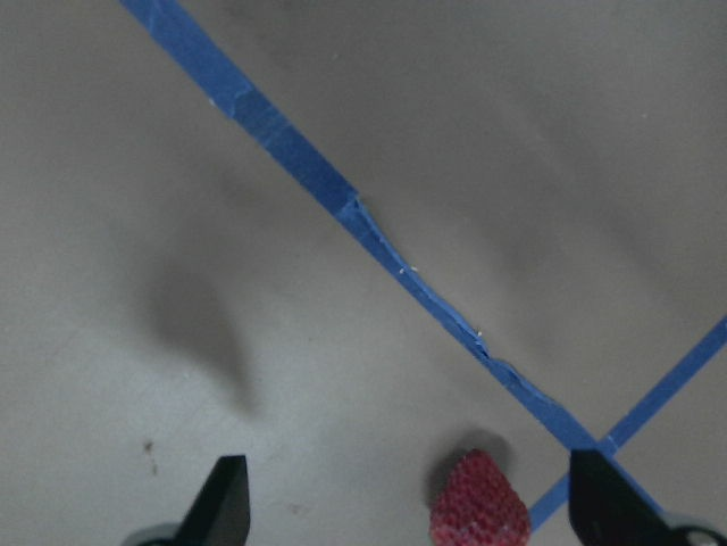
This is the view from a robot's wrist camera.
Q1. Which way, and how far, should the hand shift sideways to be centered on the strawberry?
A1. I'd say 0.024 m right.

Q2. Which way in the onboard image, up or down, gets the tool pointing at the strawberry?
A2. Looks like down.

